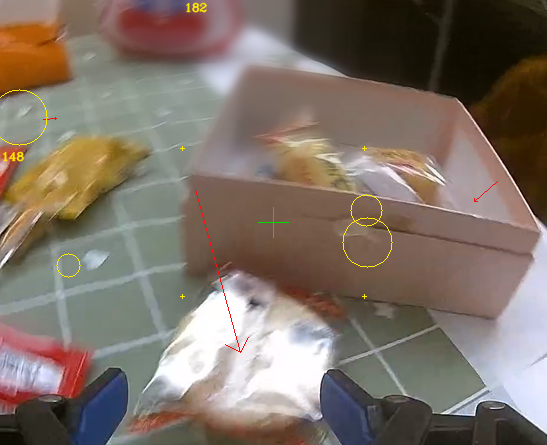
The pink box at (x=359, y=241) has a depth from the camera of 8.9 inches.
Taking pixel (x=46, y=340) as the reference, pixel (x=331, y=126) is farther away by 7.2 inches.
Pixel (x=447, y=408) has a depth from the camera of 7.6 inches.
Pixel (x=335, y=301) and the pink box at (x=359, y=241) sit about 1.6 inches from each other.
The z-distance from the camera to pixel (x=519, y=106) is 24.4 inches.
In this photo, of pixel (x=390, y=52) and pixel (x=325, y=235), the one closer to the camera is pixel (x=325, y=235).
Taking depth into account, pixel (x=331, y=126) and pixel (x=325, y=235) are 7.3 inches apart.
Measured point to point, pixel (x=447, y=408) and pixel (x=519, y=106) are 23.7 inches apart.
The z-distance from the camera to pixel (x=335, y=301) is 9.6 inches.
